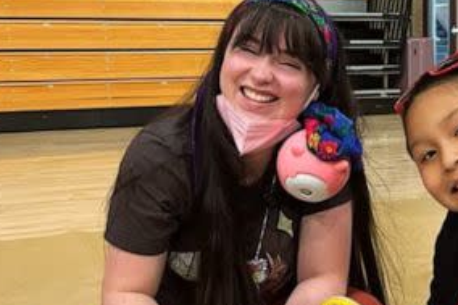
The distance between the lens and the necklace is 2.07 metres.
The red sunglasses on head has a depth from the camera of 1.70 metres.
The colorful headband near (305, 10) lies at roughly 1.92 metres from the camera.
